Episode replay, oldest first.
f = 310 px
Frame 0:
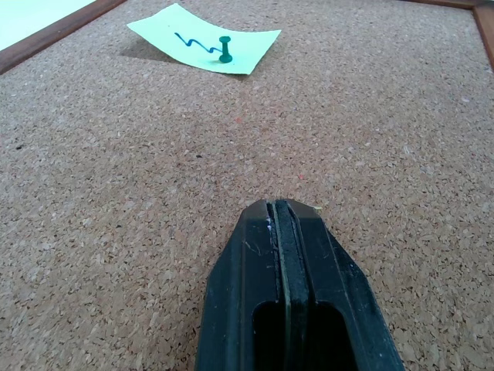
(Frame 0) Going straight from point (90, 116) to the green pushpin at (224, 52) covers 0.084 meters.
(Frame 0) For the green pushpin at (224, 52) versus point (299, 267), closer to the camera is point (299, 267).
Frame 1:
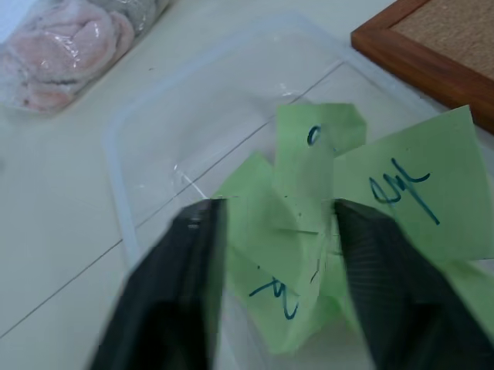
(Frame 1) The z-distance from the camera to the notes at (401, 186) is 0.119 meters.
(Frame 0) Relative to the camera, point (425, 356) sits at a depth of 0.081 meters.
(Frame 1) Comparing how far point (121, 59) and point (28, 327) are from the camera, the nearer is point (28, 327).
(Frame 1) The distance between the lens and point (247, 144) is 0.216 meters.
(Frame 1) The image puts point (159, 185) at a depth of 0.227 meters.
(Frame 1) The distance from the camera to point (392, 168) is 0.123 meters.
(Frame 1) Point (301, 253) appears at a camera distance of 0.145 meters.
